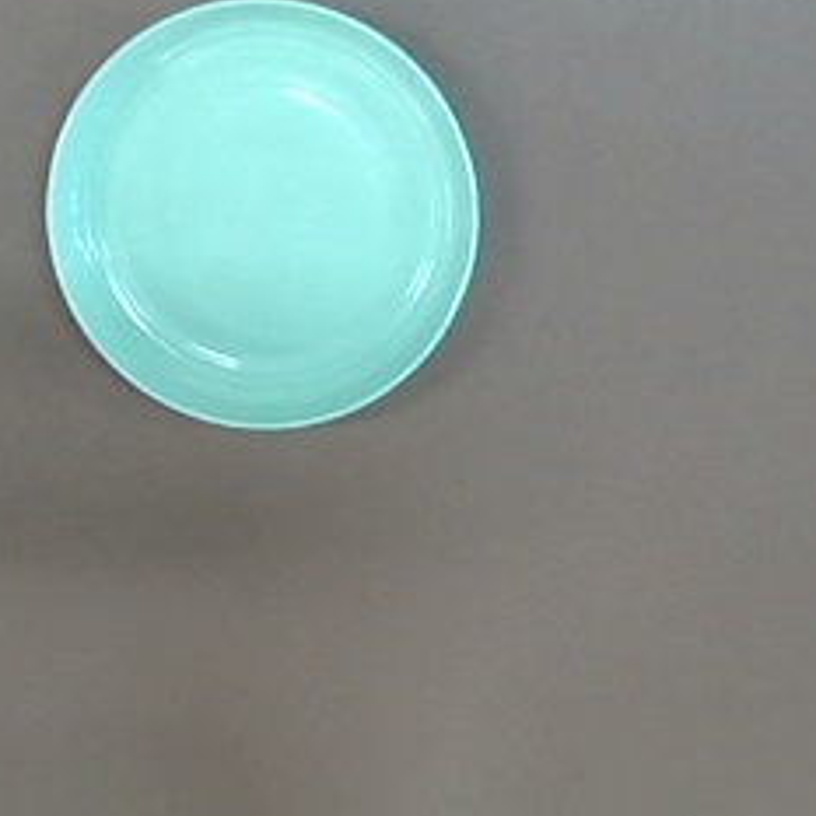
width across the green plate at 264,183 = 19.9 centimetres.
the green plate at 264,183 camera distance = 64.0 centimetres.
